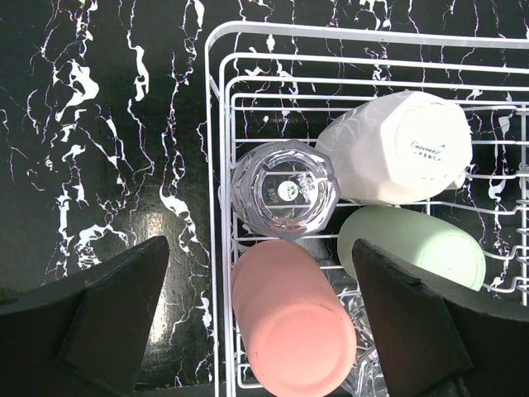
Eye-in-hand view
- Do the gripper's fingertips sit more than 200 mm away from the pale green tumbler, measured in a straight line? (yes/no)
- no
- Lateral avoidance of the pink cup: which direction should the gripper move?
- left
- In the image, going from the pink cup to the pale green tumbler, is the direction up or down?
- up
